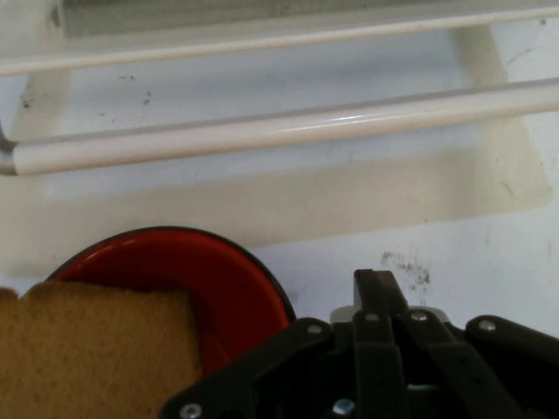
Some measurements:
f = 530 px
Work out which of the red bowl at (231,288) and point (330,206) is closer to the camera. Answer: red bowl at (231,288)
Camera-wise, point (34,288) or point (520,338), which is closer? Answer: point (520,338)
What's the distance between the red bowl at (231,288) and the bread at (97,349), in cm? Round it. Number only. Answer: 9
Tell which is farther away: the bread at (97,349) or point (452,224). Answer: point (452,224)
